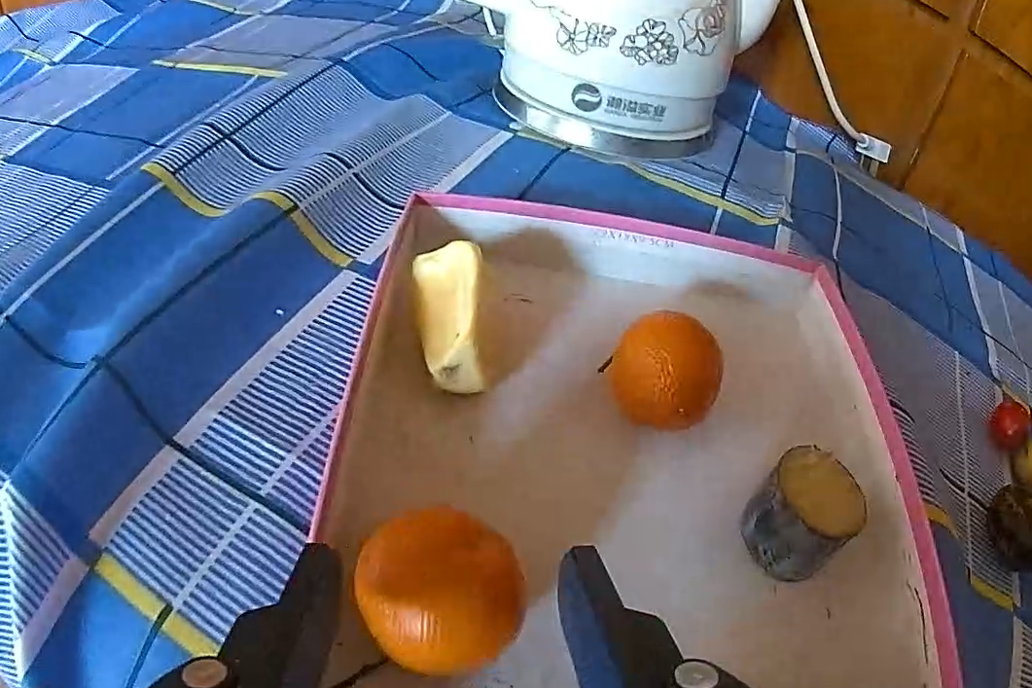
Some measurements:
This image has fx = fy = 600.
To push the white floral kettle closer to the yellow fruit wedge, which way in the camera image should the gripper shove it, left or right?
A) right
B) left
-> B
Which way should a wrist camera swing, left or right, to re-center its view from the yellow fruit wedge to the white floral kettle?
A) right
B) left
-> A
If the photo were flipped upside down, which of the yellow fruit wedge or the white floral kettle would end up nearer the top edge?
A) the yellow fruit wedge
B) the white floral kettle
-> A
